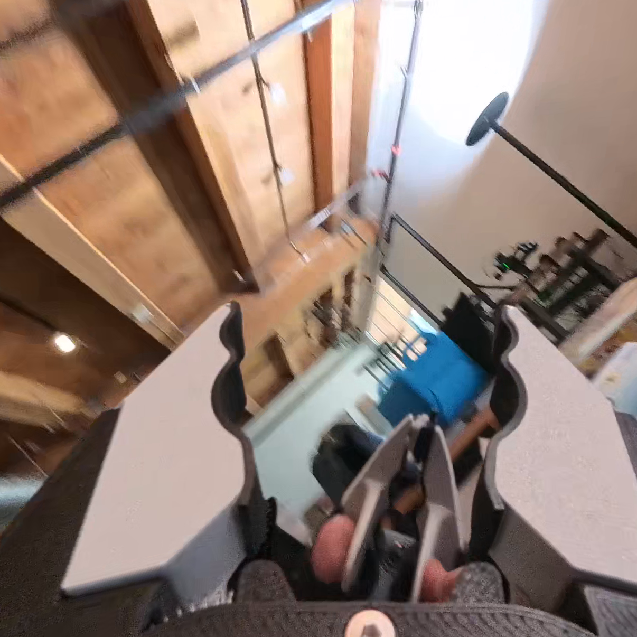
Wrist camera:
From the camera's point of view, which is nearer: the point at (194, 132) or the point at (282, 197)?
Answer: The point at (194, 132).
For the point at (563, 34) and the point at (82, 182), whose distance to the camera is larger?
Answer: The point at (82, 182).
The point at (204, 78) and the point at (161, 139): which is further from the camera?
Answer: The point at (161, 139).
